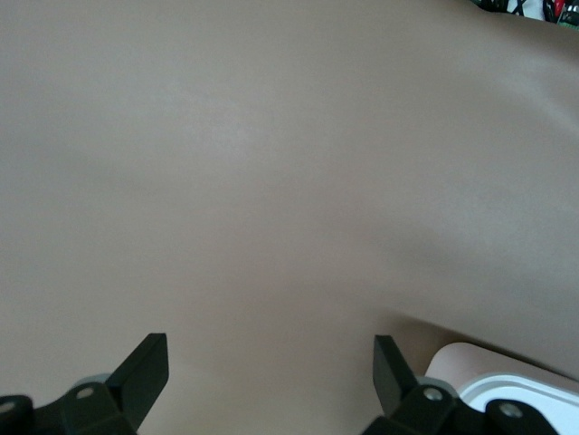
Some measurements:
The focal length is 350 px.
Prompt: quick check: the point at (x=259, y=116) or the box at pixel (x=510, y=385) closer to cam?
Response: box at pixel (x=510, y=385)

